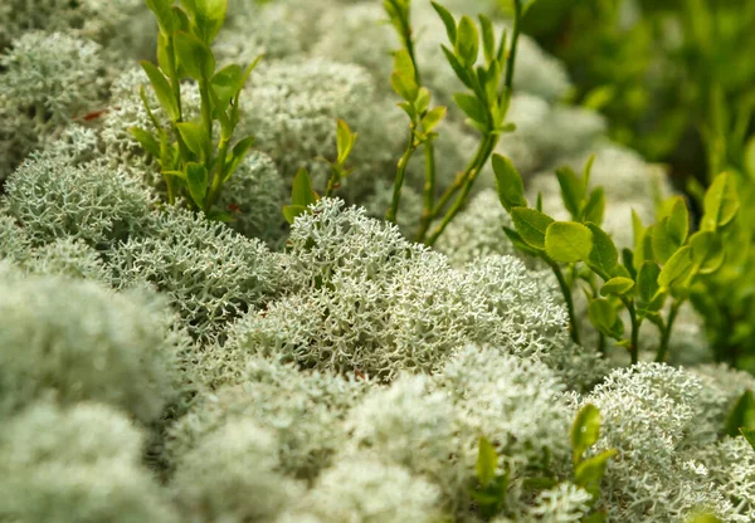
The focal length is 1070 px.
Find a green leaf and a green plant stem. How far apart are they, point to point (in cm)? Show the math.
Green leaf: at (161, 89), depth ≈ 33.5 cm
Green plant stem: at (466, 185), depth ≈ 37.7 cm
Difference in the image plane ≈ 10.3 cm
Depth difference = 37.7 - 33.5 = 4.2 cm
Total distance = √(difference in the image plane² + depth difference²) = √(10.3² + 4.2²) = 11.1 cm
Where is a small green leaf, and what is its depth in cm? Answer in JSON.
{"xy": [585, 430], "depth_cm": 30.0}
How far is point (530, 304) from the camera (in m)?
0.344
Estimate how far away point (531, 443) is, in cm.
29.5
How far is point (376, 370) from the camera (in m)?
0.331
